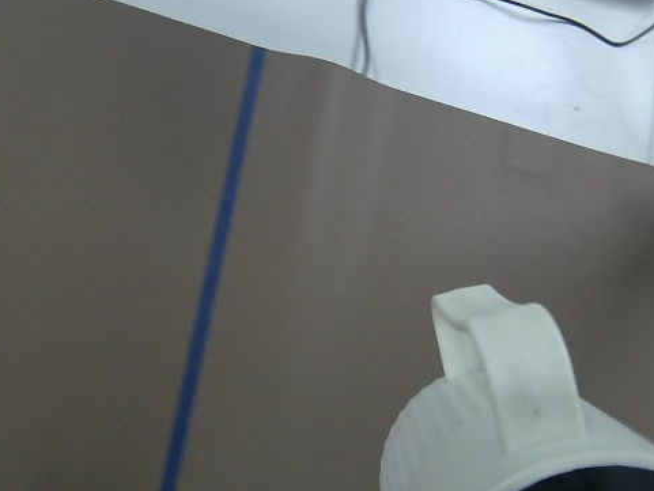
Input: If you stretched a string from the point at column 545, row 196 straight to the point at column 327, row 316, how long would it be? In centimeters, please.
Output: 19.8 centimetres
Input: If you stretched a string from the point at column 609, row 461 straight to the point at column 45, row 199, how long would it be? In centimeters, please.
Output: 37.6 centimetres
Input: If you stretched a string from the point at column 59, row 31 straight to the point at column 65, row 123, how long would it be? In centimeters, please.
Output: 6.1 centimetres
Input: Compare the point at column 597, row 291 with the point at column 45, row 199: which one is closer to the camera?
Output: The point at column 45, row 199
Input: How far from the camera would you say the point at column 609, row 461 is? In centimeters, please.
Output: 13.8 centimetres
